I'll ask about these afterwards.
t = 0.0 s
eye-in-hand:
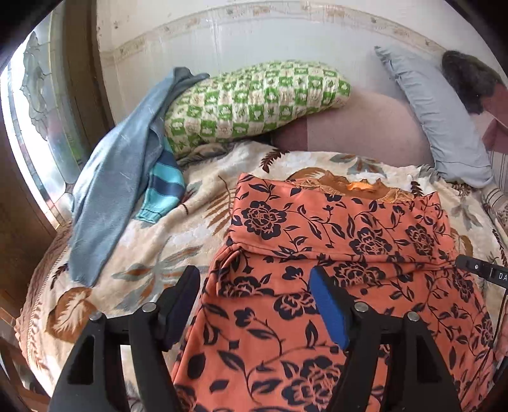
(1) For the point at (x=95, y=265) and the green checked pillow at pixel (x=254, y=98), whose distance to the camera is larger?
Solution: green checked pillow at pixel (x=254, y=98)
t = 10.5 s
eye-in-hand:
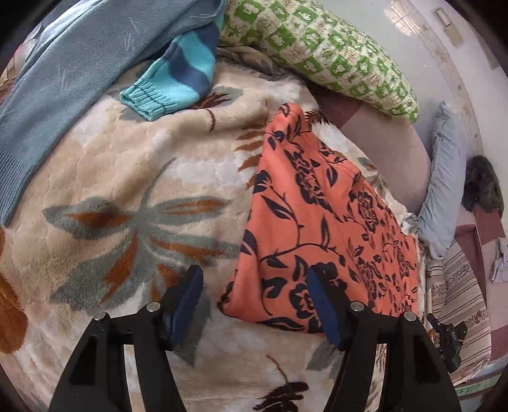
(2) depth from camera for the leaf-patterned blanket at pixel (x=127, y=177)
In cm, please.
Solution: 12.4
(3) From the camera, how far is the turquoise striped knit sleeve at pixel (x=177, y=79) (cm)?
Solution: 18.0
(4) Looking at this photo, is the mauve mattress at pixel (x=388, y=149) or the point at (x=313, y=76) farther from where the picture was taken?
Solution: mauve mattress at pixel (x=388, y=149)
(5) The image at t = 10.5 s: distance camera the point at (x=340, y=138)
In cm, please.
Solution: 37.4
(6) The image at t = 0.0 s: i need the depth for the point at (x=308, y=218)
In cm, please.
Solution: 29.9
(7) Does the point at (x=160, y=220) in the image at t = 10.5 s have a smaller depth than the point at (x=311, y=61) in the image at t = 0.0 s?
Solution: yes
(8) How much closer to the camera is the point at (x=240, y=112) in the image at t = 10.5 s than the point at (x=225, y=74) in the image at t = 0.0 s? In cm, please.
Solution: 25.8
